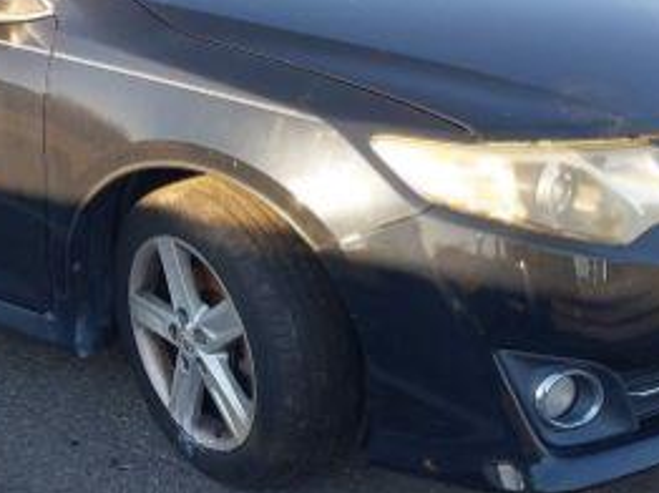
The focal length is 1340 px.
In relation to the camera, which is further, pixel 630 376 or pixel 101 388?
pixel 101 388

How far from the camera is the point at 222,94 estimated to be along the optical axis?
2871 mm

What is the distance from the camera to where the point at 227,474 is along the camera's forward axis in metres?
3.11

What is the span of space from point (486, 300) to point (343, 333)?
36cm

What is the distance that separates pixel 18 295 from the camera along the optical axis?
3.42m

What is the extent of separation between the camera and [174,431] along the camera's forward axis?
10.7ft

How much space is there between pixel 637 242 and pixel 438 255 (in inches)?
14.8

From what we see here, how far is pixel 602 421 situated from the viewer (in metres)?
2.78

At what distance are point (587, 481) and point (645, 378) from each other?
242 mm

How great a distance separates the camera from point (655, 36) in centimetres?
309

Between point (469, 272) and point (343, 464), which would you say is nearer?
point (469, 272)

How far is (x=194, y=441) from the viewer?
319 centimetres

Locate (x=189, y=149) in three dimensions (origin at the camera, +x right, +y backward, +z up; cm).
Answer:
(-30, -291, 21)

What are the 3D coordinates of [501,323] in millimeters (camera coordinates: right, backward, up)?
(329, -2668, -147)

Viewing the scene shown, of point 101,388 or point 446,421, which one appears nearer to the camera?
point 446,421

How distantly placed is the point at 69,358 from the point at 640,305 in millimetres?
1753

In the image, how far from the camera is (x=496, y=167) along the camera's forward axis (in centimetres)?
267

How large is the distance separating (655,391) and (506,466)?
0.35 meters

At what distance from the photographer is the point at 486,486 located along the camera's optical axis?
2.76 m

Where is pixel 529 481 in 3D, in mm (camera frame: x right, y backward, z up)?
(387, -2724, -460)

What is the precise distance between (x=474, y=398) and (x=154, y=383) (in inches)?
35.8
